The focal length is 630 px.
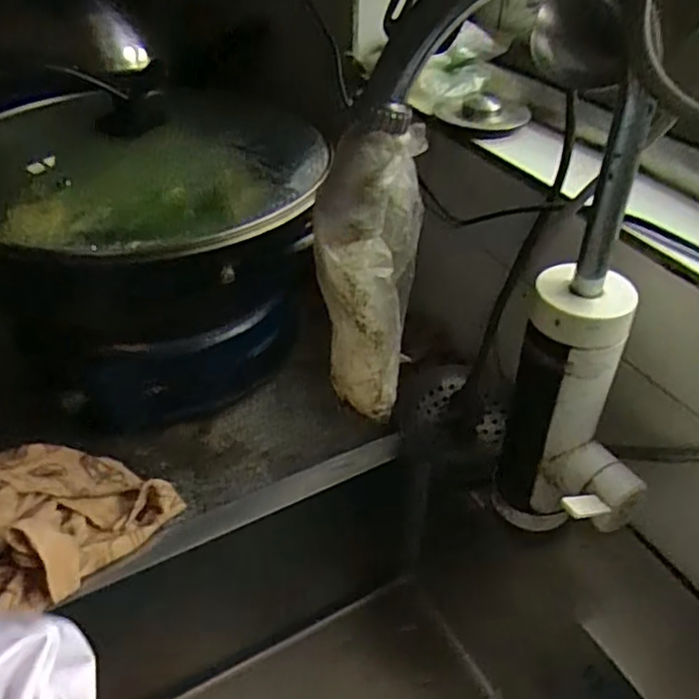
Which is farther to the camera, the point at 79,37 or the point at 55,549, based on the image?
the point at 79,37

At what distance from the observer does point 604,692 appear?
50.5 centimetres

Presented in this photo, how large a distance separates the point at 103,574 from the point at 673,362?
1.382ft

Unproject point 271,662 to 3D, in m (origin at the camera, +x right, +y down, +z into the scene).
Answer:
(-0.076, 0.302, 0.611)

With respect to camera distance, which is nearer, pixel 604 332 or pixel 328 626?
pixel 604 332

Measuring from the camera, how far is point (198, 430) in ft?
1.896

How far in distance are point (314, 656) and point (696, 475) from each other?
0.386 m

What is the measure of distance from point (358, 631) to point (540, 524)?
0.246 meters

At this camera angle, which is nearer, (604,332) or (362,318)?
(362,318)

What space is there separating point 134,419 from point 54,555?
0.505 ft

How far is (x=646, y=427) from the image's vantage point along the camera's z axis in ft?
1.444

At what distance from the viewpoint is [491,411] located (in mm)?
575

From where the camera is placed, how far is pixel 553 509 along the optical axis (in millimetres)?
460

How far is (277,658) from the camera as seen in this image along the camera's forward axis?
2.004ft

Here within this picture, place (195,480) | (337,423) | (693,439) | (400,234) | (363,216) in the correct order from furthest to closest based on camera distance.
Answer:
(337,423)
(195,480)
(693,439)
(400,234)
(363,216)

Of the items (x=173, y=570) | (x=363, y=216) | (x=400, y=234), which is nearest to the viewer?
(x=363, y=216)

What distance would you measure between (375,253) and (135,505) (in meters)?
0.318

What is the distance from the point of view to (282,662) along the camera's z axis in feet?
2.002

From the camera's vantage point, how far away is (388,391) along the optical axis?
13.56 inches

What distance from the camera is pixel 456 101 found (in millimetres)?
571

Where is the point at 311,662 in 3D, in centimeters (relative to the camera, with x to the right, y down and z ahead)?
(-3.7, 30.2, 61.0)

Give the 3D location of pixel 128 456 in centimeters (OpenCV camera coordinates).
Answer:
(-19.1, 9.3, 54.8)

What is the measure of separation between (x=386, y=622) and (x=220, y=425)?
9.95 inches
